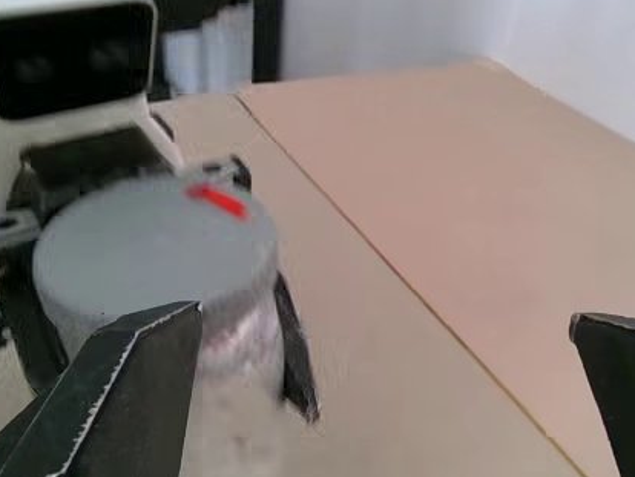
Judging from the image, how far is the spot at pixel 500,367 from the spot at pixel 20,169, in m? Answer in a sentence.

A string stretched from the spot at pixel 500,367 to the spot at pixel 20,169 would measure 0.307 m.

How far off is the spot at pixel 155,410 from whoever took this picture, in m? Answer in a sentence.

The spot at pixel 155,410 sits 0.080 m from the camera.

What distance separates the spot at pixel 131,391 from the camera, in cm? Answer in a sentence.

Along the camera's viewing axis, the spot at pixel 131,391 is 7.1 cm out.

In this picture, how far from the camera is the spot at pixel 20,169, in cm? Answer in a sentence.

In camera coordinates, the spot at pixel 20,169 has a depth of 17.5 cm.

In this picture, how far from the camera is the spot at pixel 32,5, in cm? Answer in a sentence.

In this image, the depth of the spot at pixel 32,5 is roughly 13.2 cm.

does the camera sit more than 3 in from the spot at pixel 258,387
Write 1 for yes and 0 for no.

1

